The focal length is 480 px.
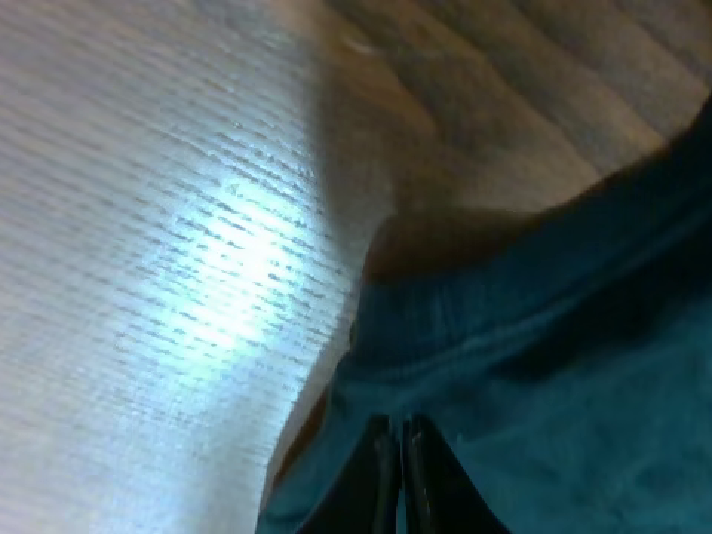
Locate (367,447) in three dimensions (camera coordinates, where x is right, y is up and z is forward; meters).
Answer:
(0.002, -0.028, 0.076)

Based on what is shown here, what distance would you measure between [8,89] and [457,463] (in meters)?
0.121

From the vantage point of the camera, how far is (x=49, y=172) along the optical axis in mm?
120

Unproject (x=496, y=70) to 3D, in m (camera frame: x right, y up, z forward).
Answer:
(0.032, 0.045, 0.107)

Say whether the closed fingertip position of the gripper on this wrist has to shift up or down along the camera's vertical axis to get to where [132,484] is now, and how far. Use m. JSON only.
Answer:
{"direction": "down", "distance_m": 0.036}

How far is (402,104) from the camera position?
111 millimetres

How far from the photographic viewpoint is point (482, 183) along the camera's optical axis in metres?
0.118

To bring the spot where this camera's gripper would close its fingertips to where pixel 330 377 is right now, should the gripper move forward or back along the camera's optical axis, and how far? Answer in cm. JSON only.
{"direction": "forward", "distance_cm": 4.8}

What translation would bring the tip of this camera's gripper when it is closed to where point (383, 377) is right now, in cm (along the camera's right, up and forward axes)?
(0.0, 0.2, 4.3)

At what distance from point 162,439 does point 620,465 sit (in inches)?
5.94

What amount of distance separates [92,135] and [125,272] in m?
0.035

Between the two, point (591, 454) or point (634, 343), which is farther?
point (591, 454)

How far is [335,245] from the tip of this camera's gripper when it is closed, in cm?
5.2

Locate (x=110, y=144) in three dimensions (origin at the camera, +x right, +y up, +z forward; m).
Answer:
(-0.057, 0.028, 0.117)

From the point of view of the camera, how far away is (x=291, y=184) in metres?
0.120

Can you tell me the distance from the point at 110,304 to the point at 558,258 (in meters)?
0.120

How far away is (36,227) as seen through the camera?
4.95 inches

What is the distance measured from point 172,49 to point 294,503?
0.138m

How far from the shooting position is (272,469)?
157 mm

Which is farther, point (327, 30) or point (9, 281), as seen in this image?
point (9, 281)

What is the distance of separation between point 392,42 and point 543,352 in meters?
0.092

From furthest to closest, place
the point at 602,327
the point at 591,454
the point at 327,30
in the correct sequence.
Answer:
1. the point at 591,454
2. the point at 602,327
3. the point at 327,30

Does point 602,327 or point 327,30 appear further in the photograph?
point 602,327

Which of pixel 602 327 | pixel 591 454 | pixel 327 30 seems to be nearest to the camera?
pixel 327 30

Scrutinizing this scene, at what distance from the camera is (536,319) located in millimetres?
130

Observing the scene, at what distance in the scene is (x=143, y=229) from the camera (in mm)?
125

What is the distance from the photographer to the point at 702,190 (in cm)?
11.6
